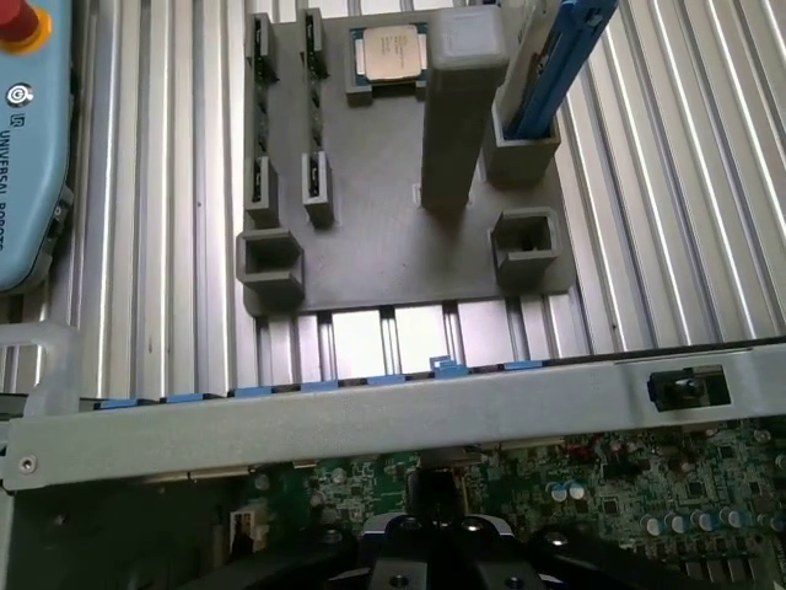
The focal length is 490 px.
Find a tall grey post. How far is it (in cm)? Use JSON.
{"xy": [468, 54], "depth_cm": 17.9}
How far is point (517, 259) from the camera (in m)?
0.27
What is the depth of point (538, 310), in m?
0.30
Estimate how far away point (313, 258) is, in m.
0.31
